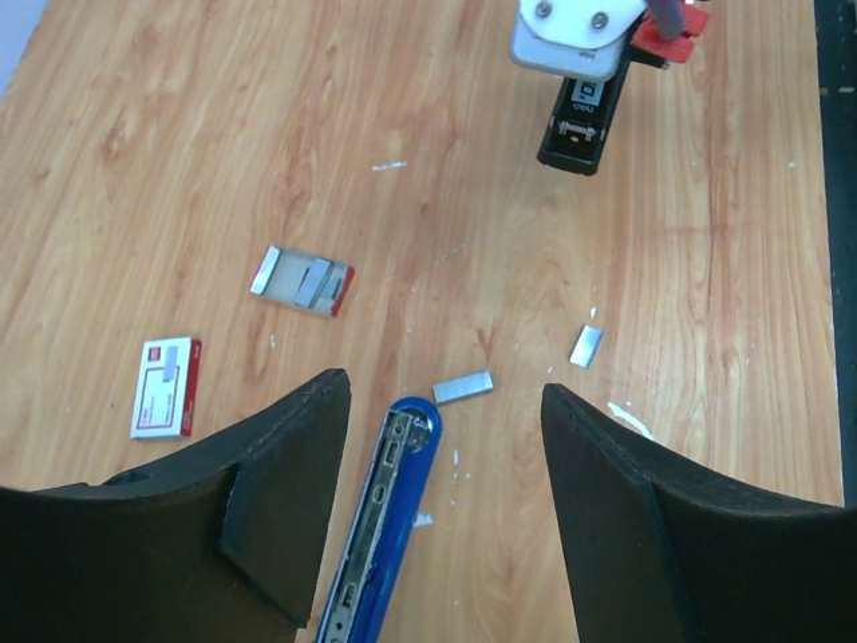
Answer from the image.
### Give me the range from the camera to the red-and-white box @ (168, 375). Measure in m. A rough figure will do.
0.36 metres

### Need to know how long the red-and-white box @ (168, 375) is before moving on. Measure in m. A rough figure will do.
0.07 metres

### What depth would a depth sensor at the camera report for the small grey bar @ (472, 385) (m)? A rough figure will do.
0.33 metres

